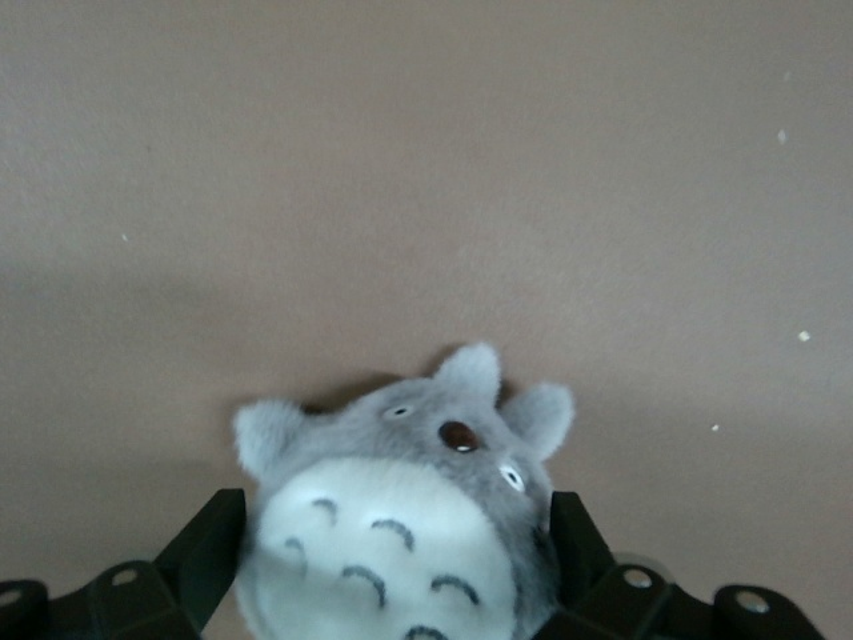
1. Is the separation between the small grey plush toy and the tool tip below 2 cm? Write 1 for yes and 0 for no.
0
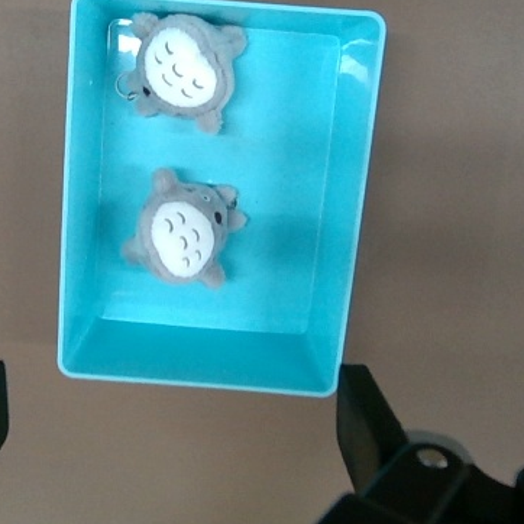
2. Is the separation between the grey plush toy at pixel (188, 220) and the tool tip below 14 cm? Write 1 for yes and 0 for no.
0
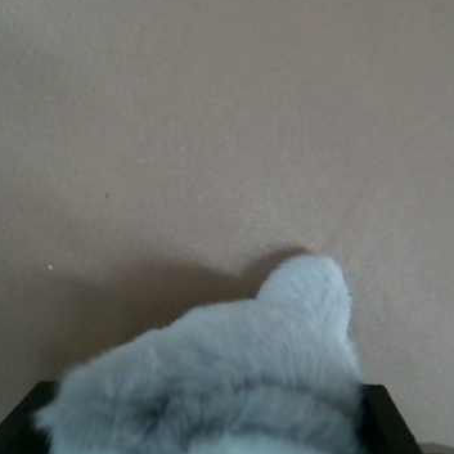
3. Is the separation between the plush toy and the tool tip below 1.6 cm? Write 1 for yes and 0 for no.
0
